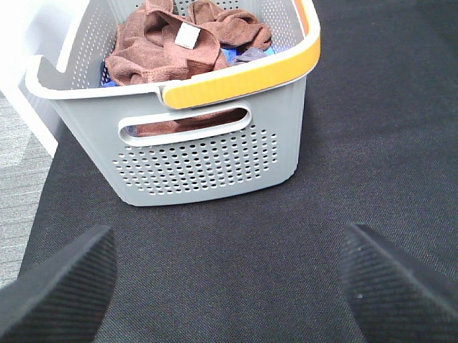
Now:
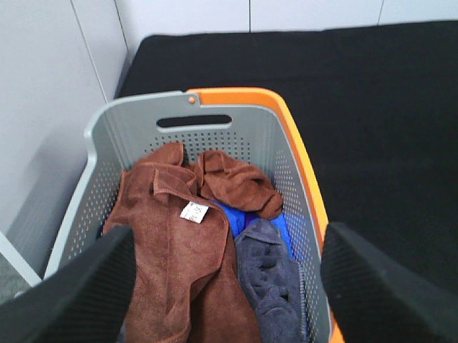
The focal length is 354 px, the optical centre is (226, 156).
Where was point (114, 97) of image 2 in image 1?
out of view
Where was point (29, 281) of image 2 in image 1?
[46, 144]
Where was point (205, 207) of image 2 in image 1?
[197, 29]
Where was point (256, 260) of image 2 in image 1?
hidden
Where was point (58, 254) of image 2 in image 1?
[66, 55]
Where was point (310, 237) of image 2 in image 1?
[292, 20]
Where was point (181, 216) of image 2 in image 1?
[176, 43]
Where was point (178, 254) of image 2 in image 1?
[176, 62]
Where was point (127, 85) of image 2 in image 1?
out of view
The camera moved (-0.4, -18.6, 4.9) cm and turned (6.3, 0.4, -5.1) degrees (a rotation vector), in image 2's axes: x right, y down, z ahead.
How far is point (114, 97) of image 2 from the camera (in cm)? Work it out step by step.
In image 1: out of view, so can't triangulate
Depth ≈ 94.3 cm
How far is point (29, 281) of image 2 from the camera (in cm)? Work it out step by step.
In image 1: (46, 144)
Lens distortion: small
With the camera's turn undone = (46, 144) rotated by (-6.3, -0.4, 5.1) degrees = (43, 167)
Shift in y = 167 − 281 = -114 px
Pixels from centre = 167 − 156 = 11 px
Depth = (focal length × move down − pixels from centre × move ahead) / shift = (354 × (-18.6) − 11 × 4.9) / (-114) = (-6584.4 − 53.9) / (-114) = -6638.3 / (-114) = 58.2 cm
